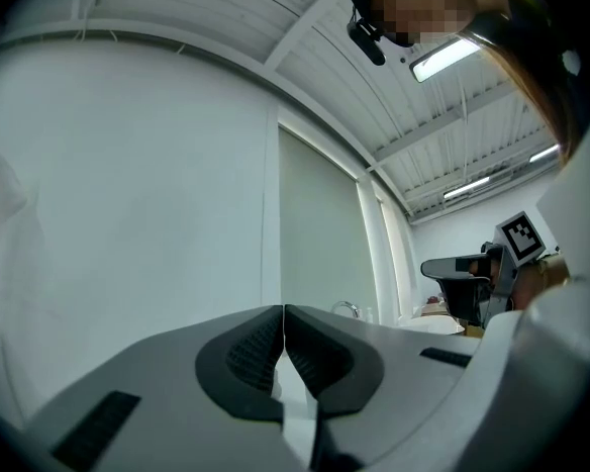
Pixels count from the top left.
What depth would a depth sensor at the camera report for the spot at pixel (423, 206)?
161.1 inches

At what distance from the camera does the spot at pixel (322, 229) appear?
53.3 inches

Where along the depth axis is the spot at pixel (150, 284), counting from the camera?
13.7 inches

The spot at pixel (423, 207) nearer to the lens than the spot at pixel (192, 244)?
no

